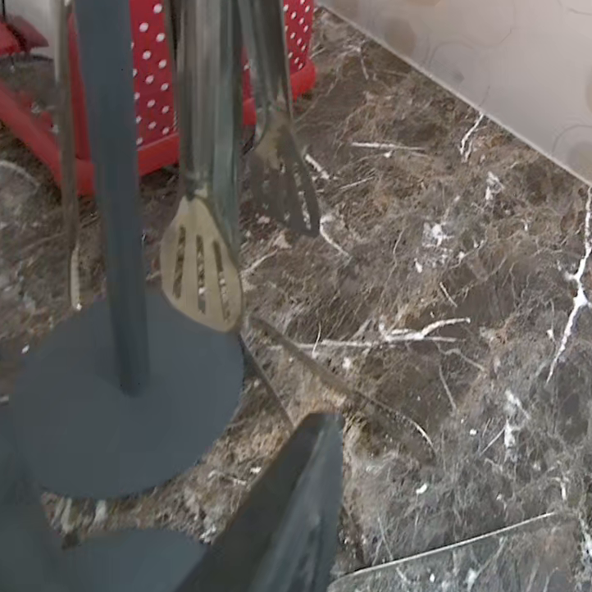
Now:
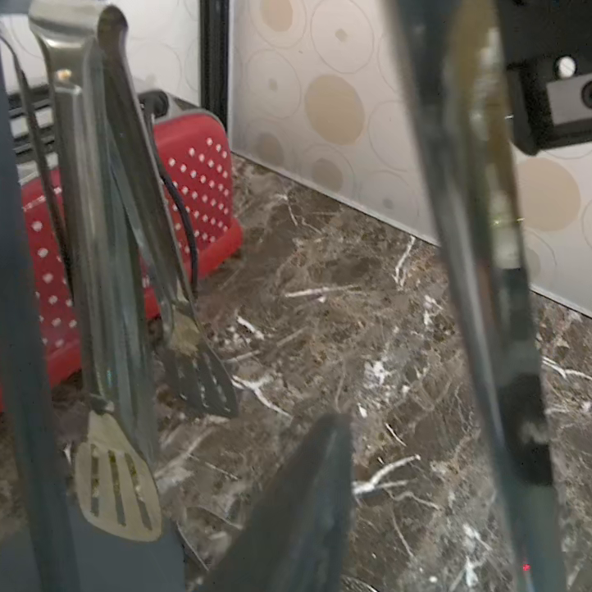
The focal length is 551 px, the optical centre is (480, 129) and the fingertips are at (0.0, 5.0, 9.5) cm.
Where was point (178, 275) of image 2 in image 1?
[280, 72]
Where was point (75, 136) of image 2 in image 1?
out of view
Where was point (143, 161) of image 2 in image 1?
out of view
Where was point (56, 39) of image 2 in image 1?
out of view
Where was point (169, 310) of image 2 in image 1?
[264, 111]
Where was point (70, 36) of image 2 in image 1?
out of view
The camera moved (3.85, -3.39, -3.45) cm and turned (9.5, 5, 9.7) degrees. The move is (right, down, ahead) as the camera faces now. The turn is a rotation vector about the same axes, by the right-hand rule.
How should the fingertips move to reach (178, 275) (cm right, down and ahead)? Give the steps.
Match in image 1: (280, 72)
Lens distortion: small, but non-square pixels can throw off triangulation
Depth ≈ 26.7 cm
Right of the camera ≈ -14.6 cm
Down from the camera ≈ 6.6 cm
From the fingertips = (right, down, depth) - fingertips = (-14.6, 6.6, 26.7) - (0.0, 5.0, 9.5) = (-14.6, 1.6, 17.2) cm
Between the fingers? no
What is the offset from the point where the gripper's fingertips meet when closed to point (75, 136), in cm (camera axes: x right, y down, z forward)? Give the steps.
Match in image 1: out of view, so can't triangulate
Depth ≈ 19.9 cm
Right of the camera = (x - centre x) × depth / focal length = (75 - 480) × 19.9 / 551 = -14.6 cm
Down from the camera = (y - centre y) × depth / focal length = (136 - 129) × 19.9 / 551 = 0.3 cm
From the fingertips = (right, down, depth) - fingertips = (-14.6, 0.3, 19.9) - (0.0, 5.0, 9.5) = (-14.6, -4.7, 10.4) cm
Between the fingers? no
